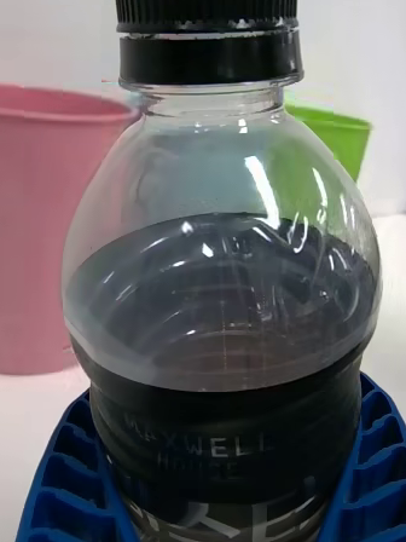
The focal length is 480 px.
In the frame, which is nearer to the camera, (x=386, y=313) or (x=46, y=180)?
(x=46, y=180)

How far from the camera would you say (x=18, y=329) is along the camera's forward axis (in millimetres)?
412

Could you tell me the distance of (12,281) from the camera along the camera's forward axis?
391 mm

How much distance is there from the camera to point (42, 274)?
0.393m

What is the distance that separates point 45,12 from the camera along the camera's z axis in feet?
1.476

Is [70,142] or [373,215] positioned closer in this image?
[70,142]

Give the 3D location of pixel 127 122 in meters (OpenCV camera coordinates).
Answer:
(-0.061, -0.120, 0.380)

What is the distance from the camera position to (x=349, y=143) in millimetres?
541

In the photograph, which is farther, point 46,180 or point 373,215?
point 373,215

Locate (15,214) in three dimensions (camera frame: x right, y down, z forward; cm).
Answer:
(-14.1, -4.3, 36.5)

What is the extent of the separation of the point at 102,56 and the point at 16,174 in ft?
0.713

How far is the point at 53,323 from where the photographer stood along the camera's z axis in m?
0.418

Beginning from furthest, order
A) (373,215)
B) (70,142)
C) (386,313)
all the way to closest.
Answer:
(373,215), (386,313), (70,142)

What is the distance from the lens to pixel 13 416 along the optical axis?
0.389 metres

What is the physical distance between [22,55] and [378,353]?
0.478m

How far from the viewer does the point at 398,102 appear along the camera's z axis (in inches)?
32.33

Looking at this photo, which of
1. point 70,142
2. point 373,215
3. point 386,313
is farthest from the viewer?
point 373,215

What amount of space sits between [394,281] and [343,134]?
0.896 ft

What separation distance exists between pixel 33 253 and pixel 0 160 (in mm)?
76

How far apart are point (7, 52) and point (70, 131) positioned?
17.3cm

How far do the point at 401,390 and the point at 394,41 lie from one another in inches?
22.97

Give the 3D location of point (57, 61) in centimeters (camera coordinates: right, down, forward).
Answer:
(-14.7, -21.2, 47.6)

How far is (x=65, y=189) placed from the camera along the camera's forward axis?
0.367 m
